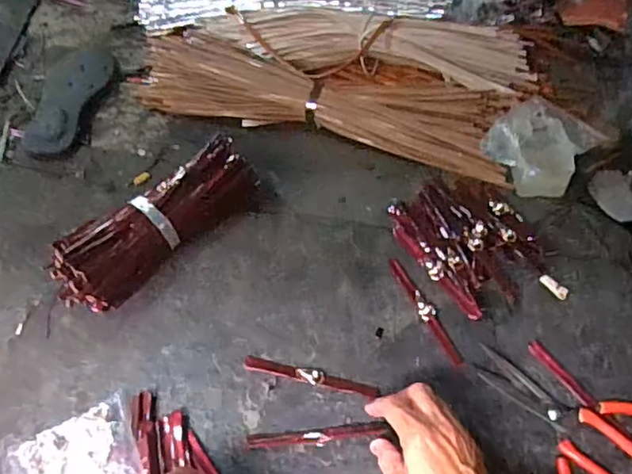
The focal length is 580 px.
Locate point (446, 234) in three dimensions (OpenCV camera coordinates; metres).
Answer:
(0.150, -0.003, 0.669)

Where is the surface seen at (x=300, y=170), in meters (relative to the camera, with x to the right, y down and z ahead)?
(-0.021, -0.090, 0.781)

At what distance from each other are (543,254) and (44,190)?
618 millimetres

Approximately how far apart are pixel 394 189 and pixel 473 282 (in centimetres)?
17.6

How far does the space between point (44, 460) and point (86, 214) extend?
0.303 m

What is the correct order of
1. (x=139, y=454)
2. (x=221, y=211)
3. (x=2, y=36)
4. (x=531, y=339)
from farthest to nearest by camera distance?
(x=2, y=36), (x=221, y=211), (x=531, y=339), (x=139, y=454)

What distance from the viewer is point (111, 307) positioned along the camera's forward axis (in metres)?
0.651

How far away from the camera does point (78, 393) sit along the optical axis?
606mm

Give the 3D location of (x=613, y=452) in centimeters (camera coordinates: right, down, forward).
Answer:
(27.9, 20.2, 54.5)

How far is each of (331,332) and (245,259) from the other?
0.448 feet

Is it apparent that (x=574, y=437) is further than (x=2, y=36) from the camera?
No

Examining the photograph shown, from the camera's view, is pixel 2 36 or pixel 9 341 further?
pixel 2 36

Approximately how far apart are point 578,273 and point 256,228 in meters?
0.373

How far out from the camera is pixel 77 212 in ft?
2.397

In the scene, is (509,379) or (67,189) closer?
(509,379)

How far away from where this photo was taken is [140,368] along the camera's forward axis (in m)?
0.617

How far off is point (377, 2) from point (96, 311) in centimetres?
58.8

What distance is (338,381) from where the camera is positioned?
0.596 metres

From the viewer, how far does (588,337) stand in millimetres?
620

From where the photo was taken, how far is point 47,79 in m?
0.906

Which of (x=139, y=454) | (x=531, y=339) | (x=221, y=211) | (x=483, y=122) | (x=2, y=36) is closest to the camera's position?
(x=139, y=454)

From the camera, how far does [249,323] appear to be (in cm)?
63.5

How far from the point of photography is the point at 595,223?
0.708m
